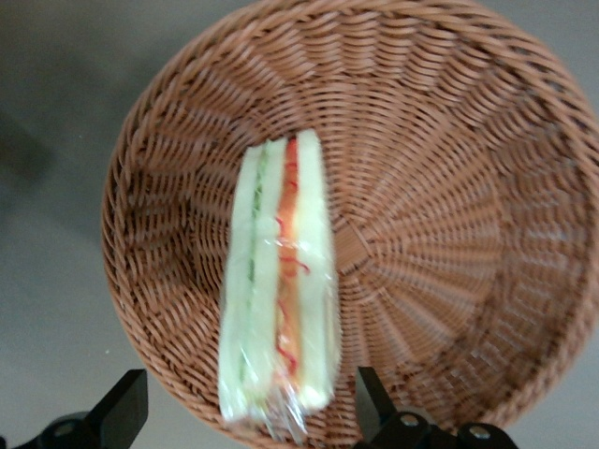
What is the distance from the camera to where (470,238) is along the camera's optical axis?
0.243 meters

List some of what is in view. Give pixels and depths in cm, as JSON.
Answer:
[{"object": "sandwich", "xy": [282, 299], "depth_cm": 16.8}, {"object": "basket", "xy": [449, 187], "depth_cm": 23.5}]

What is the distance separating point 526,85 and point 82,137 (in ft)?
0.918

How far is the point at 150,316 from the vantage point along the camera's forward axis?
0.238 metres

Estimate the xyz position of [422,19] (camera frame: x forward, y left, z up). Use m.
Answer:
(0.181, -0.061, 0.106)

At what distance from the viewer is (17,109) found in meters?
0.255

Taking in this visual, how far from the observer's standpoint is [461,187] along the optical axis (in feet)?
0.772

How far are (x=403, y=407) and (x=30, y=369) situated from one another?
0.311 meters

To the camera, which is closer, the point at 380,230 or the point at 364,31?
the point at 364,31

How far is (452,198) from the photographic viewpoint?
0.777 ft

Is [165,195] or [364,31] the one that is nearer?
[364,31]

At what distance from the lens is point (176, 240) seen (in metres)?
0.251

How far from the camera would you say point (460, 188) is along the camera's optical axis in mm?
235

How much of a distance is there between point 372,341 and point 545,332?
0.110 meters

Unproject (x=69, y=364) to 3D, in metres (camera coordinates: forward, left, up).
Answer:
(0.306, 0.197, -0.115)

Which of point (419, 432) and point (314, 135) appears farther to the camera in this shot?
point (314, 135)

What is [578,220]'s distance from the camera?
0.662 ft

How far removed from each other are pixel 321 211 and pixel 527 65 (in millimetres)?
125
